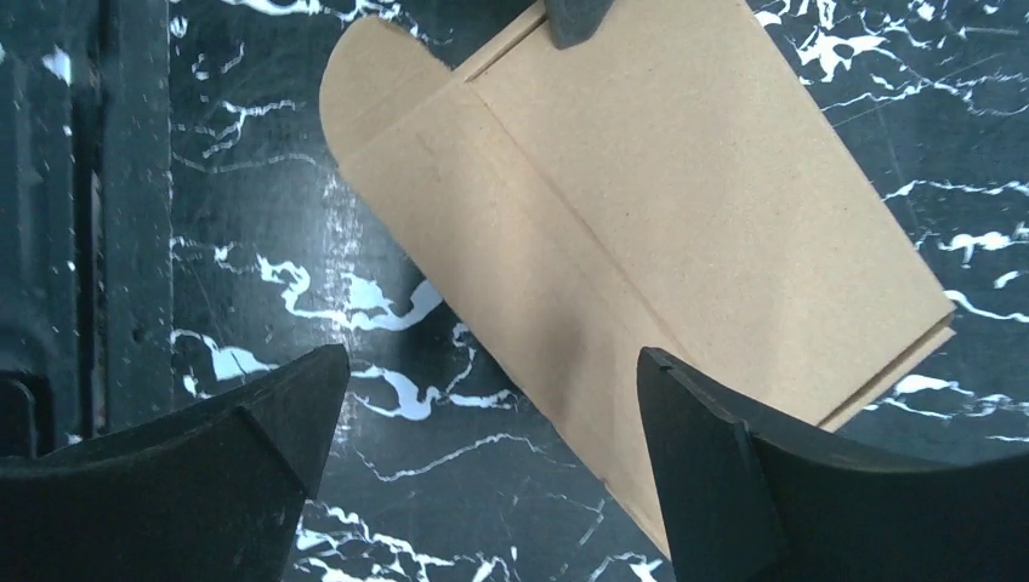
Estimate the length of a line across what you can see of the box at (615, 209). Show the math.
Physical span ~ 13.9 cm
Edge pixels: (470, 328), (789, 68)
Span in pixels = sqrt((789 - 470)**2 + (328 - 68)**2) = 412 px
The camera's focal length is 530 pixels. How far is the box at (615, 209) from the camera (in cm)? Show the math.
Depth = focal length * physical span / span in pixels = 530 * 13.9 / 412 = 17.9 cm
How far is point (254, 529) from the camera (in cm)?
9.6
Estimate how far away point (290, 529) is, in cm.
11.4
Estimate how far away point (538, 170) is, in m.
0.171
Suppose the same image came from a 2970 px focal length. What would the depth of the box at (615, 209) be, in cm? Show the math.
Depth = focal length * physical span / span in pixels = 2970 * 13.9 / 412 = 100.2 cm
